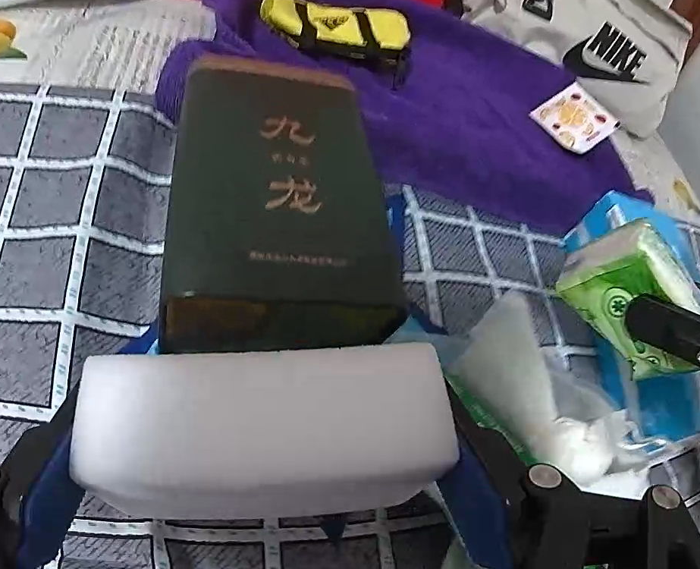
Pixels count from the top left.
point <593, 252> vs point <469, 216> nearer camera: point <593, 252>
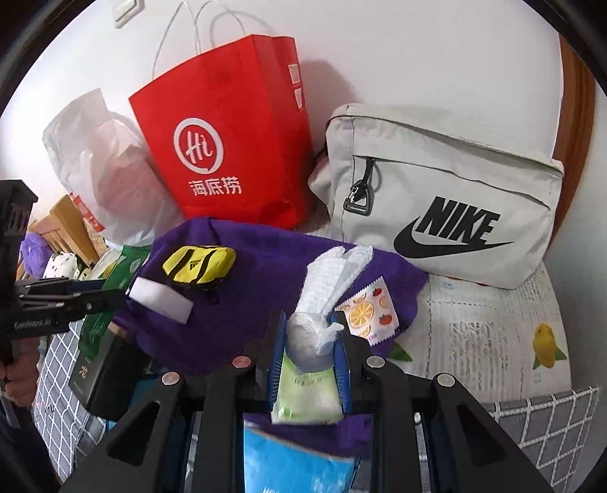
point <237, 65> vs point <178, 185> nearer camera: point <237, 65>
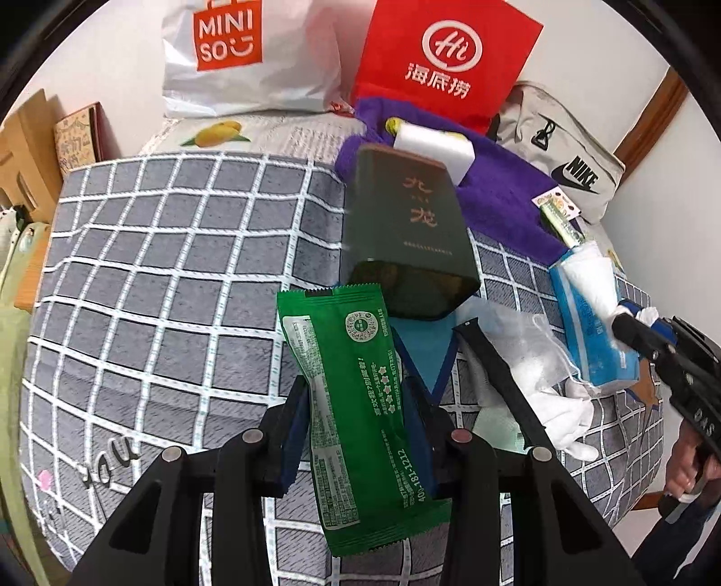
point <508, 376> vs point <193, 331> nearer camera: point <193, 331>
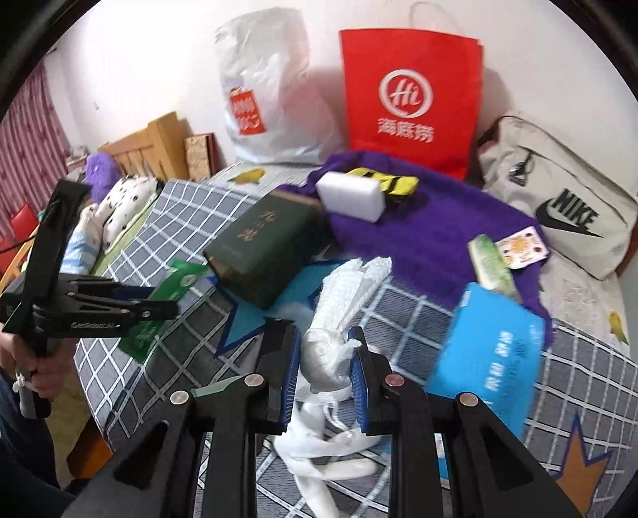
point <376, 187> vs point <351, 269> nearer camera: point <351, 269>
